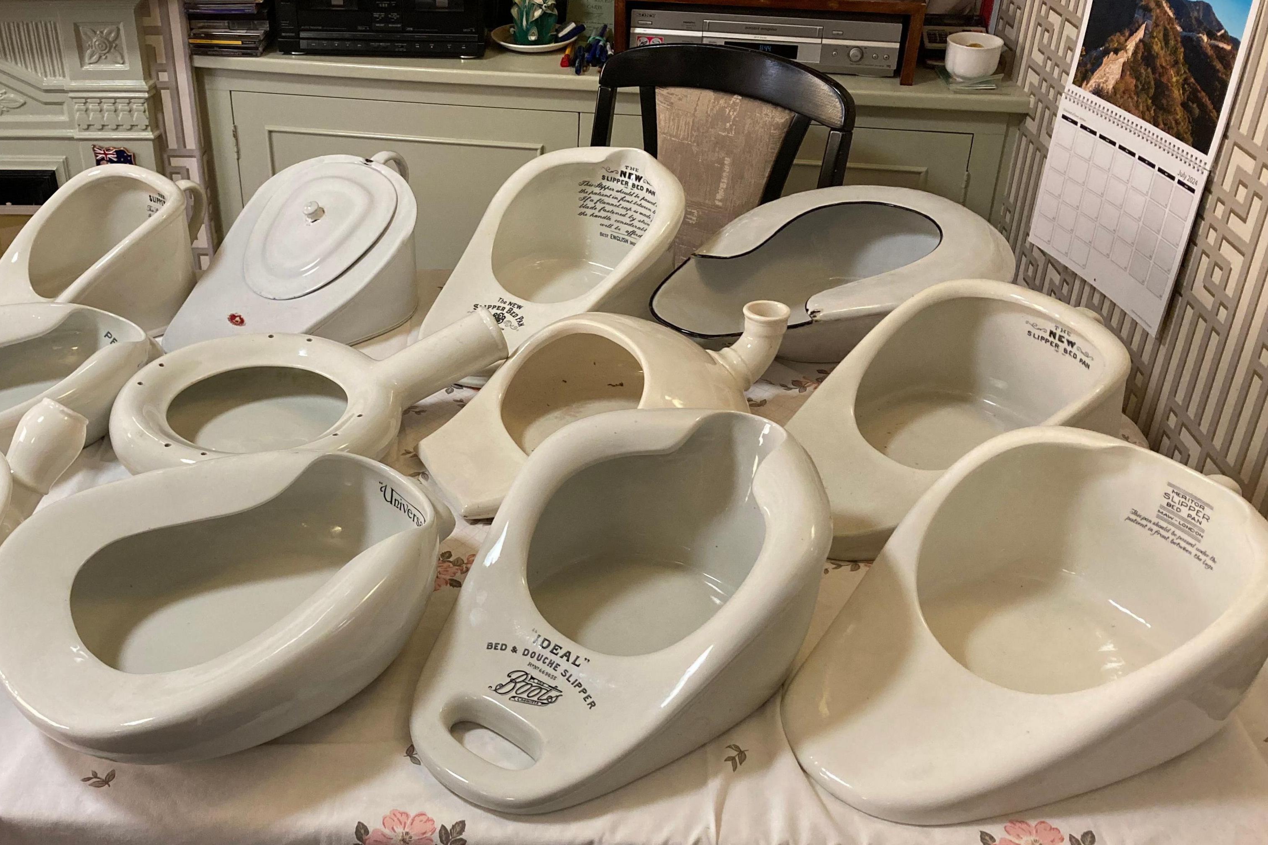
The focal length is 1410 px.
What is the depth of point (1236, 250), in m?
1.311
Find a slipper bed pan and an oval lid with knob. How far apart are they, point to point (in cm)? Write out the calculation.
Slipper bed pan: at (210, 602), depth ≈ 108.8 cm
Oval lid with knob: at (318, 226), depth ≈ 153.5 cm
Difference across the image ≈ 36.2 cm
Depth difference = 153.5 - 108.8 = 44.7 cm
Total distance = √(difference across the image² + depth difference²) = √(36.2² + 44.7²) = 57.5 cm
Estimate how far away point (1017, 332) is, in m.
1.303
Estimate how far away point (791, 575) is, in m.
0.966
